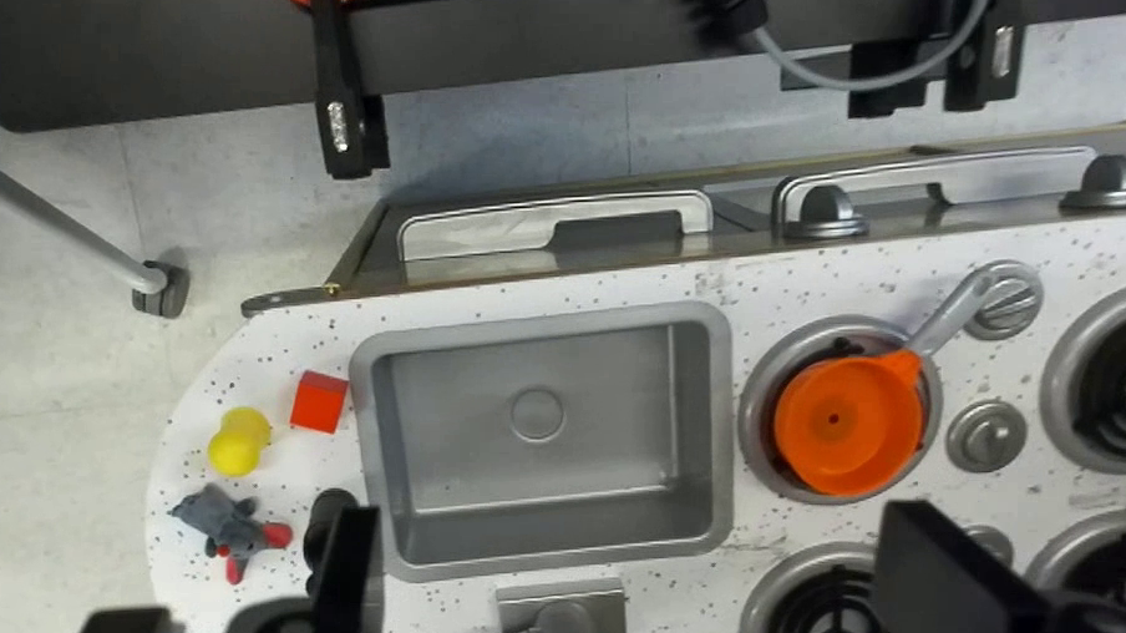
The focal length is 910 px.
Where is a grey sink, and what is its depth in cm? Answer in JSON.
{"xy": [542, 330], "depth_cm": 60.5}
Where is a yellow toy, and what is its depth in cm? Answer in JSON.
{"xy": [239, 440], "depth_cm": 61.0}
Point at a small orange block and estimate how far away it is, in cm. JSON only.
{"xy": [320, 403], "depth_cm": 57.7}
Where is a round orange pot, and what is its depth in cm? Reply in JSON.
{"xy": [847, 426], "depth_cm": 59.2}
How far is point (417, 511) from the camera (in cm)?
71.6
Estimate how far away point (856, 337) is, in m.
0.604
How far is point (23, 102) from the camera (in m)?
0.406
